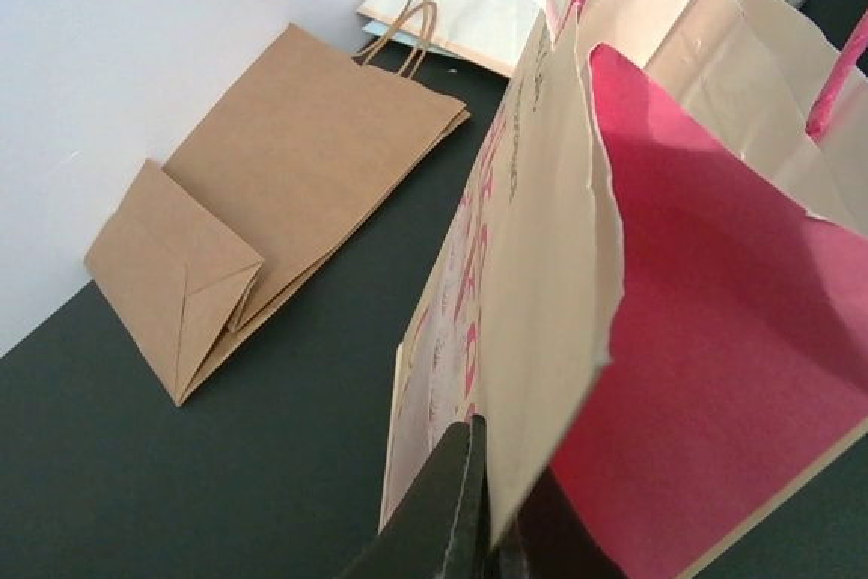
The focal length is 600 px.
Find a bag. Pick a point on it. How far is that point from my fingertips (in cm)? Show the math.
Where the fingertips would meet: pixel (488, 455), depth: about 9.6 cm
Bag: pixel (216, 234), depth: about 44.6 cm
Ahead = object depth - fingertip depth = 44.6 - 9.6 = 35.0 cm
Right of the fingertips: about -20.3 cm
Down from the fingertips: about -4.5 cm
Distance = sqrt(ahead^2 + right^2 + down^2) = sqrt(35.0^2 + (-20.3)^2 + (-4.5)^2) = 40.7 cm
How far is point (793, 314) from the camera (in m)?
0.13
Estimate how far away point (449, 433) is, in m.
0.09
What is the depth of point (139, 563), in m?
0.34
